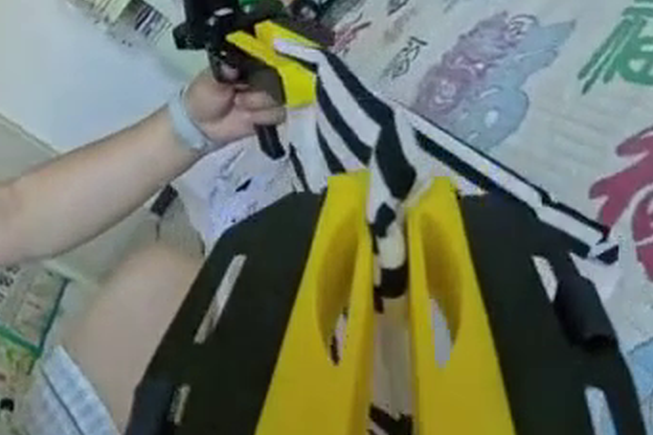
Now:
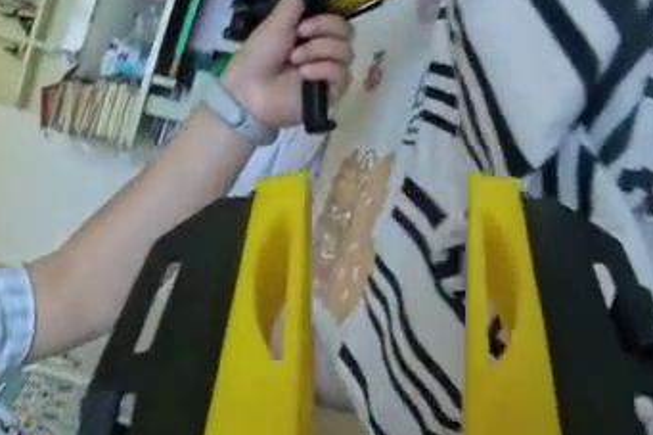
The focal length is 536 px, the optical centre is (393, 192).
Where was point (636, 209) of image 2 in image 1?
out of view
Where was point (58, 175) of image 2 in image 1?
[33, 23]
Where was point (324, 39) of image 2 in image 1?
moved
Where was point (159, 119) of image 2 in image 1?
[148, 7]
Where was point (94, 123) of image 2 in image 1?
out of view
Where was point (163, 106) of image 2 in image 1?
out of view
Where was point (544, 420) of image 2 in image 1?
moved
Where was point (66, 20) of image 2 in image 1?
out of view
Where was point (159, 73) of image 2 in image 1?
out of view
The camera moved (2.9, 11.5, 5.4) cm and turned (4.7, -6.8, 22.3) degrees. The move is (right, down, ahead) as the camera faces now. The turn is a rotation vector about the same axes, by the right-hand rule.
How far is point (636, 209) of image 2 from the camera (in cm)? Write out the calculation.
Match in image 1: out of view, so can't triangulate
Depth by eye ≈ 18.5 cm
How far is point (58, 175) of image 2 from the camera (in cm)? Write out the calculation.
Match in image 1: (33, 23)
Lens distortion: too large to triangulate
Depth by eye ≈ 229.4 cm
